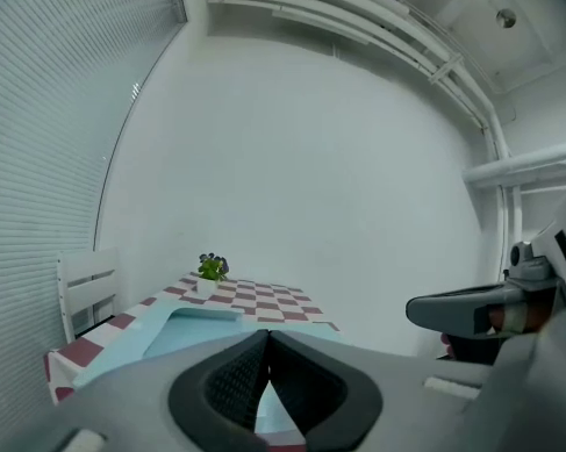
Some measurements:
Please report the distance between the lens and the point at x=312, y=145. Give it in centimetres.

It's about 105.5 centimeters away.

Estimate the camera's range to the point at x=335, y=155. Give it in centimetres.

Maybe 108.2 centimeters.

Tell me how far into the scene the point at x=398, y=268 sits, measured from the camera. Give it in centimetres.

Its depth is about 112.0 centimeters.

How far does the camera sit from the point at x=335, y=106 in centimetres?

Roughly 112.4 centimeters.

Depth to the point at x=407, y=342, please. Give it in centimetres.

The camera is 111.8 centimeters from the point at x=407, y=342.

How distant is the point at x=301, y=214 from the point at x=312, y=145 in centimetres?

It's about 44.0 centimeters.

